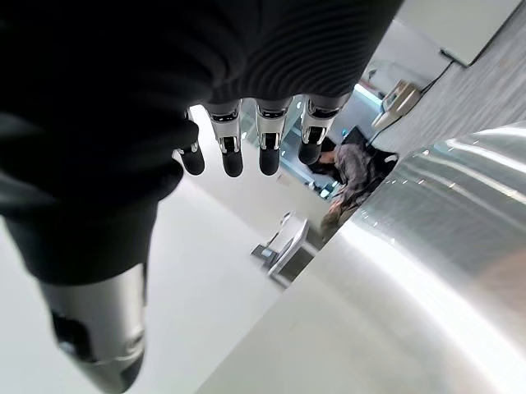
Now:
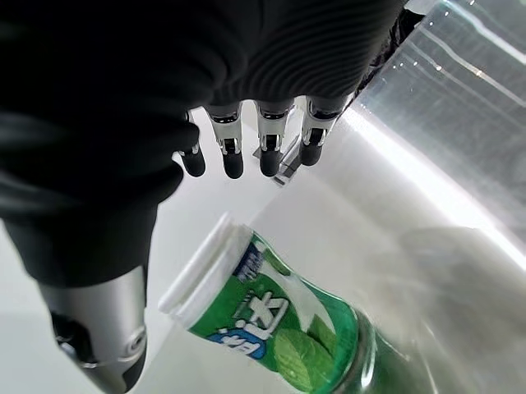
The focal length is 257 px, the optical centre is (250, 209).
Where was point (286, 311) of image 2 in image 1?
out of view
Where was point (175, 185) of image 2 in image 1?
on the gripper
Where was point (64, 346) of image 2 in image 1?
on the gripper
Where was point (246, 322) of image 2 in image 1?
out of view
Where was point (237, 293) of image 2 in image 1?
out of view
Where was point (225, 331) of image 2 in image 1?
out of view
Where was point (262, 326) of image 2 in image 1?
out of view
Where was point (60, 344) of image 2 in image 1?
on the gripper
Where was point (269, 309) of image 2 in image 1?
out of view
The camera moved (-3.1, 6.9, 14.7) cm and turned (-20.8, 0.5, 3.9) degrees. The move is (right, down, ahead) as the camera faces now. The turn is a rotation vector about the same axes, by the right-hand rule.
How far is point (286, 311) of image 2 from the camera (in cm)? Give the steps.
Match in image 1: out of view, so can't triangulate
Depth ≈ 8.8 cm
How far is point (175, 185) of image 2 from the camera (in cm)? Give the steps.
Match in image 1: it moves with the camera, so can't triangulate
Depth ≈ 6.1 cm
